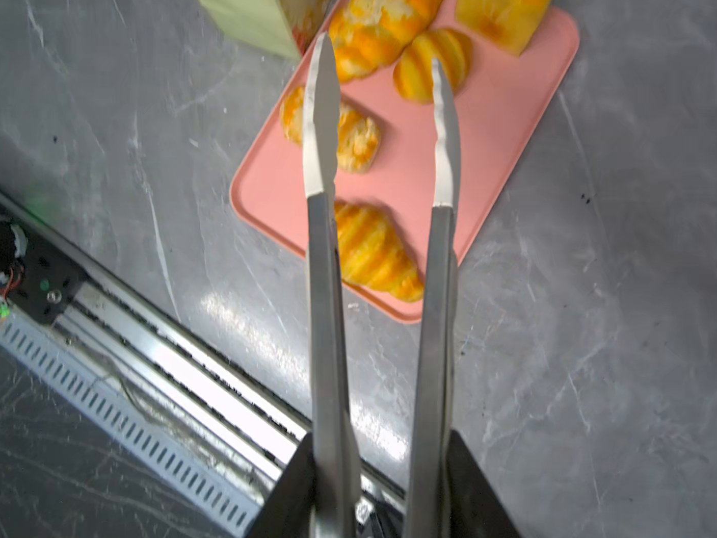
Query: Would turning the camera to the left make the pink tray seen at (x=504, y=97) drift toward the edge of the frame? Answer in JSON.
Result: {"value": "yes"}
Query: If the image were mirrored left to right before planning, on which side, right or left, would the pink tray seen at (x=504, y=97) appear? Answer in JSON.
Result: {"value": "left"}
